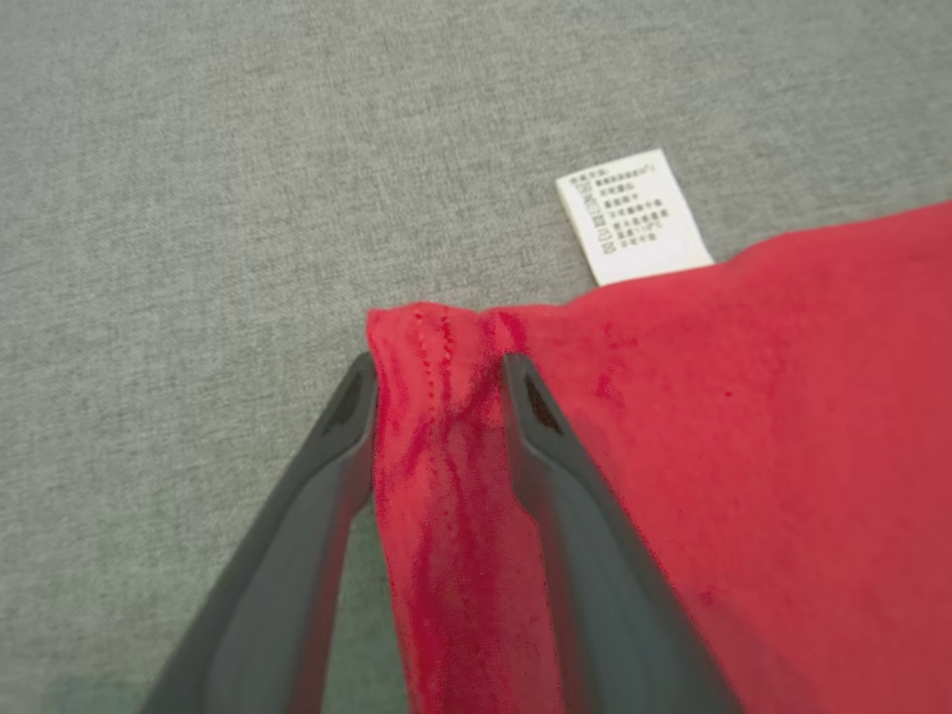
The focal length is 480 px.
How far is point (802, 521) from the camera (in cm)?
9.0
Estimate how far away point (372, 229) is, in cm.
11.1
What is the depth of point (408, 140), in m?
0.12
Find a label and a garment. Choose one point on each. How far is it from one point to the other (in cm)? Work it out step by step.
Label: pixel (624, 201), depth ≈ 10.9 cm
Garment: pixel (809, 388), depth ≈ 9.7 cm
Difference across the image ≈ 5.4 cm
Depth difference = 10.9 - 9.7 = 1.2 cm
Straight-line distance = √(difference across the image² + depth difference²) = √(5.4² + 1.2²) = 5.5 cm
